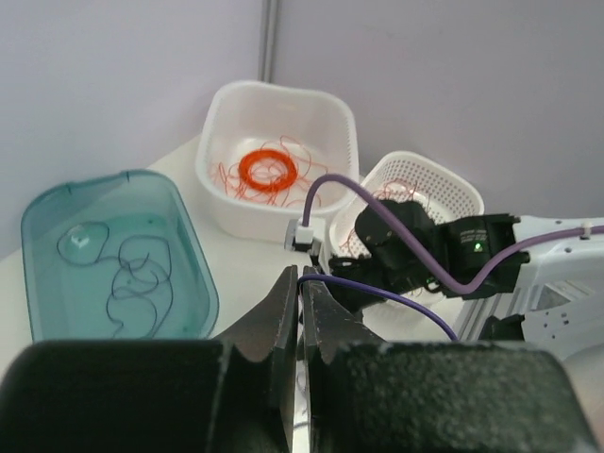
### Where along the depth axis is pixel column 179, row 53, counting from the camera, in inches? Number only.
27.7

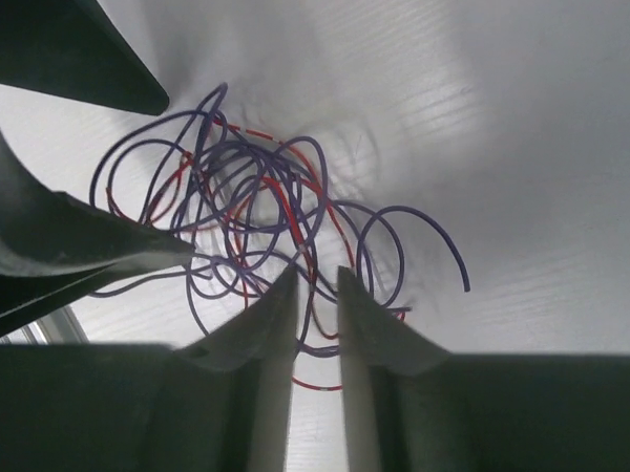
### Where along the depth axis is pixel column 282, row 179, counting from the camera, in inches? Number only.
6.8

